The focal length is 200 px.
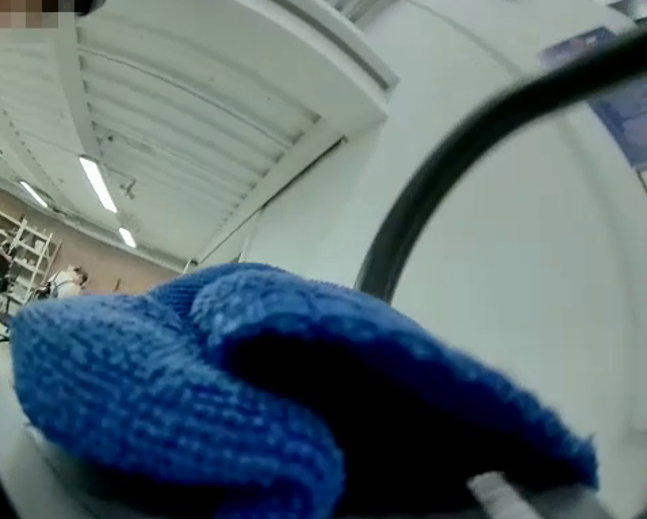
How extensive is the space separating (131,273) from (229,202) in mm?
3722

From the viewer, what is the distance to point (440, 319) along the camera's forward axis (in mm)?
437

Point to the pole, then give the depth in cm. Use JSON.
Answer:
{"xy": [417, 214], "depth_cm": 10.5}

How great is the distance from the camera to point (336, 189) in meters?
0.951

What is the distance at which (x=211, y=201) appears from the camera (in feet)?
6.728

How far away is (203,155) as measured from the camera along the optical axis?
4.703 ft

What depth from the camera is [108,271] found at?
10.100 feet

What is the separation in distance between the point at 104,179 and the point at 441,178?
8.398 feet

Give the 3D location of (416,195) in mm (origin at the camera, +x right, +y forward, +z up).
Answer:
(49, 103, 33)

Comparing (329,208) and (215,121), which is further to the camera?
(215,121)

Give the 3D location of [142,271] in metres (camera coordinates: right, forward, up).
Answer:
(-4.160, 3.601, -0.291)

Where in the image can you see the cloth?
(201, 377)

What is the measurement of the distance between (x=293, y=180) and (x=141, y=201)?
93.80 inches

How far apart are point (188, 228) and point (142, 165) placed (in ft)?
4.476

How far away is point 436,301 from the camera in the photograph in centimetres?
46.1

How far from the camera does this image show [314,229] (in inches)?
37.76

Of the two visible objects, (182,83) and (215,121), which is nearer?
(182,83)

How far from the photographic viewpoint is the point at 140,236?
3.309 m

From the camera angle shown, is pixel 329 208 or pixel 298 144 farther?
pixel 298 144
